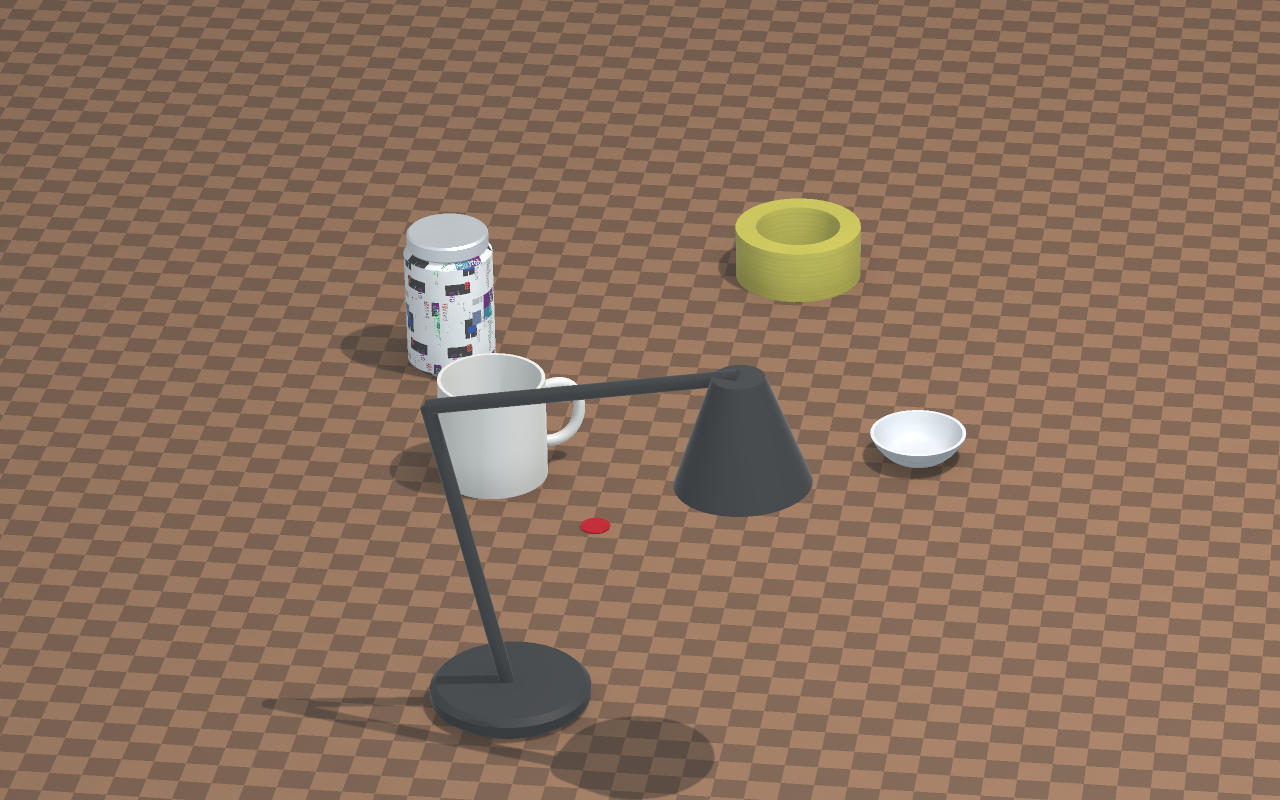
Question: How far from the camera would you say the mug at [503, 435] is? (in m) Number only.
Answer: 4.42

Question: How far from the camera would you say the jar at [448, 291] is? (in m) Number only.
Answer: 4.59

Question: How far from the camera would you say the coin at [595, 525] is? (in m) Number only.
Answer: 4.40

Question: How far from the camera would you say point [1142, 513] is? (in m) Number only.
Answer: 4.40

